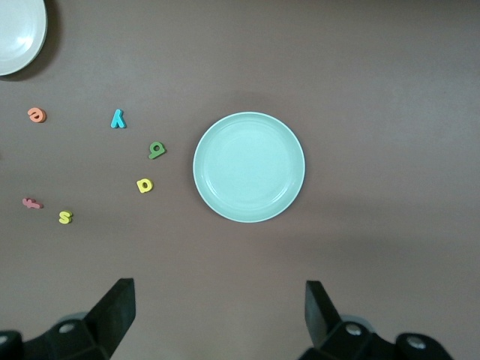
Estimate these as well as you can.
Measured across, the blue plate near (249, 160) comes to 20 cm.
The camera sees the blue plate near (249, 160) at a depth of 53 cm.
